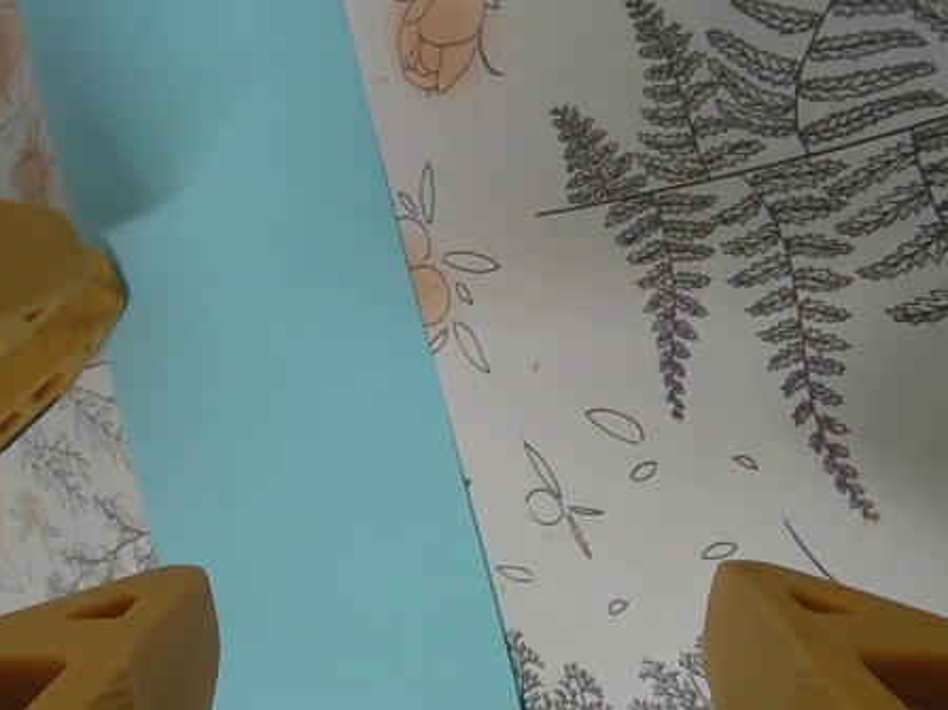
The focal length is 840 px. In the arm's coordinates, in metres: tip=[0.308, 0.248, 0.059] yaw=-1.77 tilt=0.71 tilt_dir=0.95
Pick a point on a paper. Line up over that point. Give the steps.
Paper: at (244, 327)
Where the gripper would land: (643, 482)
Gap right in the picture ≈ -0.090 m
Gap up in the picture ≈ 0.012 m
Picture right, in the arm's axes = (cos(yaw), sin(yaw)) = (cos(-1.77), sin(-1.77)) = (-0.198, -0.980)
Picture up, in the arm's axes = (-sin(yaw), cos(yaw)) = (0.980, -0.198)
Move = gap right · picture right + gap up · picture up = -0.090 · (-0.198, -0.980) + 0.012 · (0.980, -0.198) = (0.030, 0.086) m
Target = tip + move = (0.308, 0.248) + (0.030, 0.086) = (0.338, 0.334) m
Distance to move = √(0.030² + 0.086²) = 0.091 m
Lined up to begin with (within 0.02 m)? 0.091 ≥ 0.02, so no
